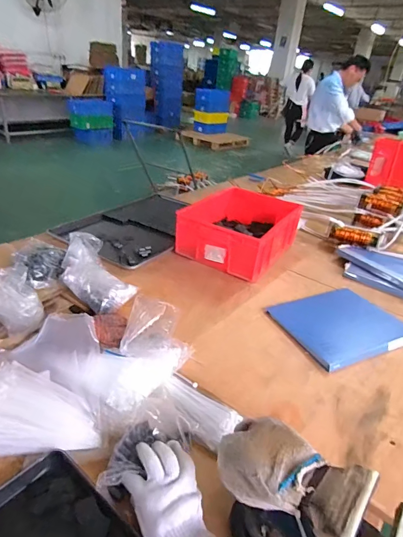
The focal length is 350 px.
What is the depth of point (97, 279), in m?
0.898
